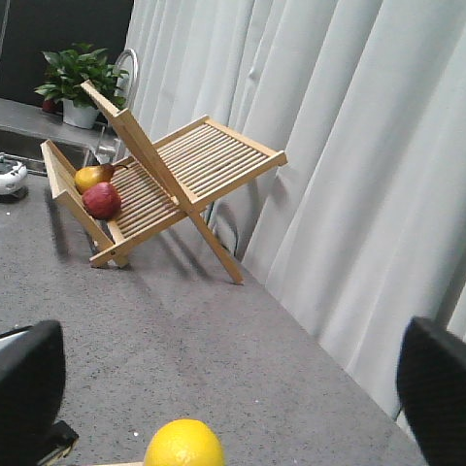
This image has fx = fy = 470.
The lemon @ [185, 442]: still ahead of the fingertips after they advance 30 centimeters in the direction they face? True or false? false
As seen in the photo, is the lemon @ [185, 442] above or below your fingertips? below
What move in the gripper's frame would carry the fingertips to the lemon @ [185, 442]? left: 4.0 centimeters, down: 22.2 centimeters, forward: 19.3 centimeters
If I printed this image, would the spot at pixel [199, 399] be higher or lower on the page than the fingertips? lower
